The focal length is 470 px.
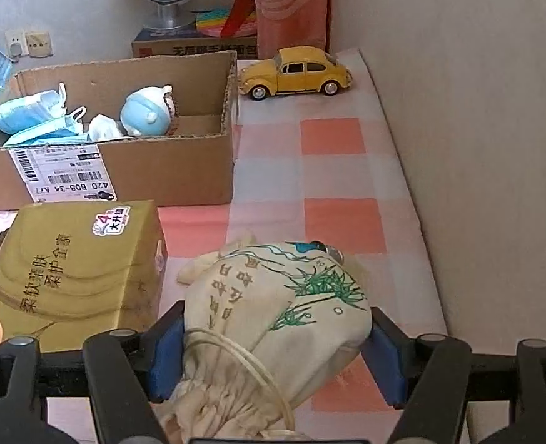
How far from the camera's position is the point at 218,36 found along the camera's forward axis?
103.2cm

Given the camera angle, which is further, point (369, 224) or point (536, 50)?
point (369, 224)

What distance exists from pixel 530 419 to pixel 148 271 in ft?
0.732

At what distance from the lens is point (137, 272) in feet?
0.778

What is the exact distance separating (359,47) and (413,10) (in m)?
0.243

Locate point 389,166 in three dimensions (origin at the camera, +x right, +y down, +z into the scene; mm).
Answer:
(96, -45, 375)

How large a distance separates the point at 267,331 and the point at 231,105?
0.251 meters

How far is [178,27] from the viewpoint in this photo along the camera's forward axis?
1.104 m

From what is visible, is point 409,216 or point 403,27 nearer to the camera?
point 409,216

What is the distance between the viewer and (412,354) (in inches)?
4.17

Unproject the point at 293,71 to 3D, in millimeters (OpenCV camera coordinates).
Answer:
(20, -151, 452)

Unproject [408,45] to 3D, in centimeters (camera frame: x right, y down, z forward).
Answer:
(11.0, -14.3, 35.0)

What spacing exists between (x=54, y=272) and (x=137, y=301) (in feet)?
0.157

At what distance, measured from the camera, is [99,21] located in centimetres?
123.3

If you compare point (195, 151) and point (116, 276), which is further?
point (195, 151)

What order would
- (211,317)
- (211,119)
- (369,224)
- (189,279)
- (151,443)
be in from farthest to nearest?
(211,119) → (369,224) → (189,279) → (211,317) → (151,443)

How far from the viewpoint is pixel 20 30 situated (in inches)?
48.60

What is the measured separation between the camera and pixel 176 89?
0.414m

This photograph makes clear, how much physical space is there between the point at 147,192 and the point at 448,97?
22.0 centimetres

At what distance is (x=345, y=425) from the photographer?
224 millimetres

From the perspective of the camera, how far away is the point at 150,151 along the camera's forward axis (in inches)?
12.16

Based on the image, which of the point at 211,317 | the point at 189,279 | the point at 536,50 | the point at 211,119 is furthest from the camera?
the point at 211,119

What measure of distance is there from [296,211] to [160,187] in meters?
0.101
